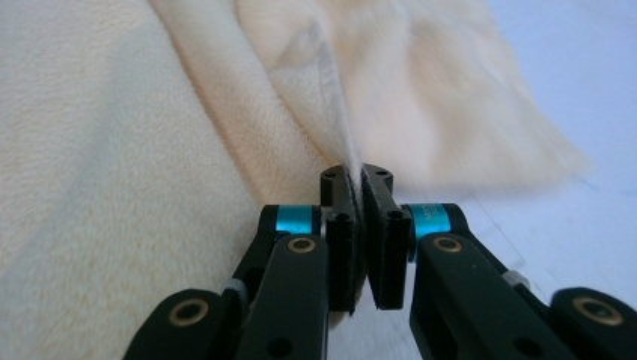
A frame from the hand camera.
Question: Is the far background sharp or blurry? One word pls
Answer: Blurry

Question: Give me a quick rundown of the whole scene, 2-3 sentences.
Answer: A black two-jaw gripper with blue accents is pinching a fold of soft cream-colored fabric. The fabric fills most of the left and upper part of the view. A pale, smooth surface shows on the right.

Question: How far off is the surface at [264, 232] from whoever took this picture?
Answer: 8.6 cm

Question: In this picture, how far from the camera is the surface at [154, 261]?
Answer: 13.4 cm

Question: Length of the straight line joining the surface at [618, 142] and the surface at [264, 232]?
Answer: 22.4 cm

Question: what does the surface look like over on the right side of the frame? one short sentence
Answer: It's a smooth, pale surface with a white to bluish tint.

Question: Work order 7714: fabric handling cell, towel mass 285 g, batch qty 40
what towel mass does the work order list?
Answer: 285 g

